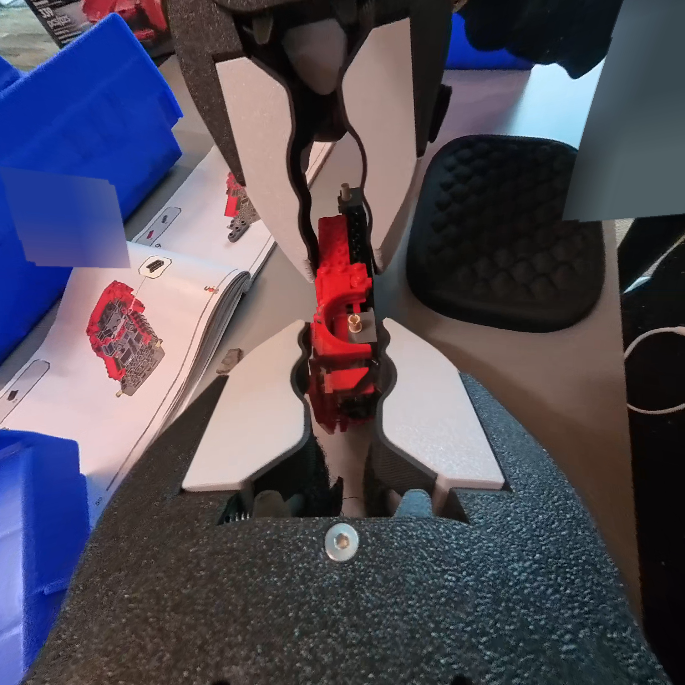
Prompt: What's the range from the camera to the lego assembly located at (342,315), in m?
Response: 0.133m

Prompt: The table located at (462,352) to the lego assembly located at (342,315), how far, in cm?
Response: 9.4cm

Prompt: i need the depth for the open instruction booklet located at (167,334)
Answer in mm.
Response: 196mm

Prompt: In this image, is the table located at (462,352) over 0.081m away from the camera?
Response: Yes

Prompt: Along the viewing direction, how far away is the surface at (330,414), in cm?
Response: 12.5cm

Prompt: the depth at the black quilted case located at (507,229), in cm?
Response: 19.9cm

